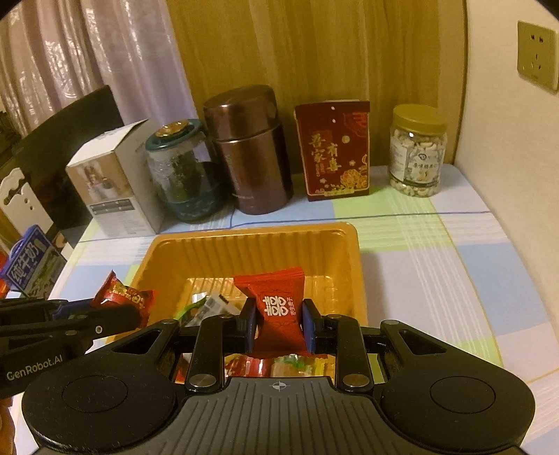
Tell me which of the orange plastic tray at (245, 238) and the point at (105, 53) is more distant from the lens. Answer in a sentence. My answer is the point at (105, 53).
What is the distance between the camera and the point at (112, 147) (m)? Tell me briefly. Looks like 0.328 m.
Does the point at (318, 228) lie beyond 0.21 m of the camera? Yes
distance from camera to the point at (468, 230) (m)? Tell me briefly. 0.333 m from the camera.
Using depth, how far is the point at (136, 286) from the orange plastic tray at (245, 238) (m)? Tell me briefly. Roughly 0.151 m in a straight line.
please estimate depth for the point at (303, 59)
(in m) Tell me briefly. Roughly 0.345 m from the viewpoint.
